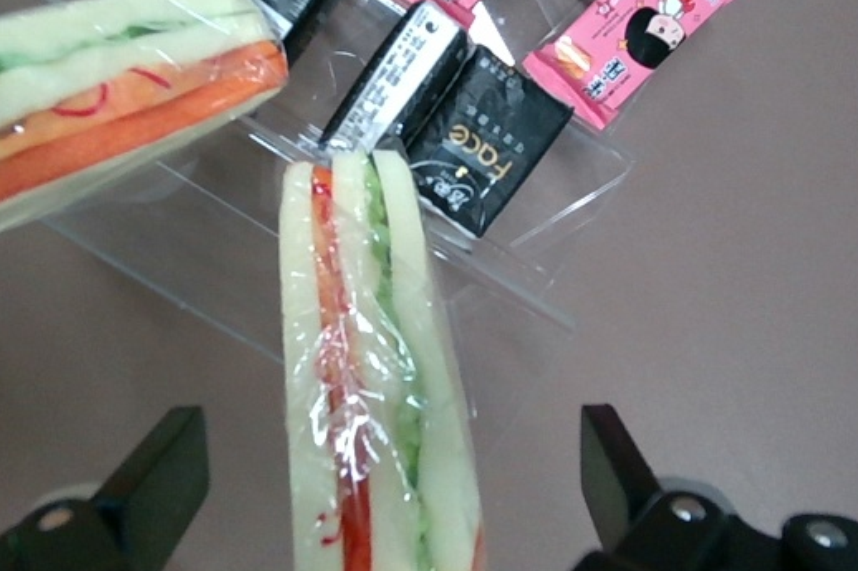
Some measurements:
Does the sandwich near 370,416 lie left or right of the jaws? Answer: I'd say left.
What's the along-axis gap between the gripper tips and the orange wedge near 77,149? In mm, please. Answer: 38 mm ahead.
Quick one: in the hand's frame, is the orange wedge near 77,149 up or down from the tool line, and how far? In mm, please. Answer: You'd move 62 mm up.
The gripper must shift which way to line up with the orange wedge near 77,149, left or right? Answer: Left, that's it.
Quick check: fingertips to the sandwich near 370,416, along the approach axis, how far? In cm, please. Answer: Roughly 2.7 cm.
